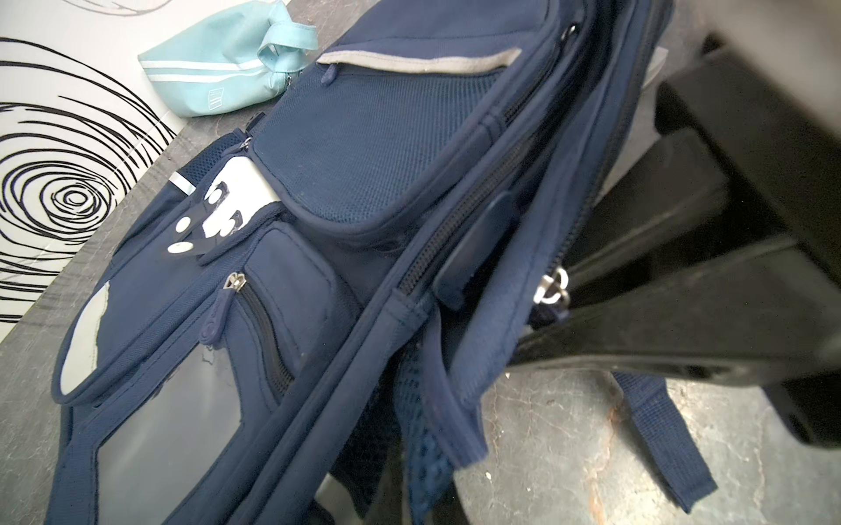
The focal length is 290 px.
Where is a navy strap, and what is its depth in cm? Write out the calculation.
Pixel: (661, 425)
Endpoints: (646, 445), (686, 425)
Size in pixels = sqrt((686 - 646)**2 + (445 - 425)**2) = 45 px
Physical size ~ 2.4 cm
Distance from the camera = focal length * physical size / size in pixels = 290 * 2.4 / 45 = 15.5 cm
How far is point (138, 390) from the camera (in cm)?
18.1
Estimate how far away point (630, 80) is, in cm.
8.7
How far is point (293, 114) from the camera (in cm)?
23.4
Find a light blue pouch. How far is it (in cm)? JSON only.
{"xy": [229, 62], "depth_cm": 37.6}
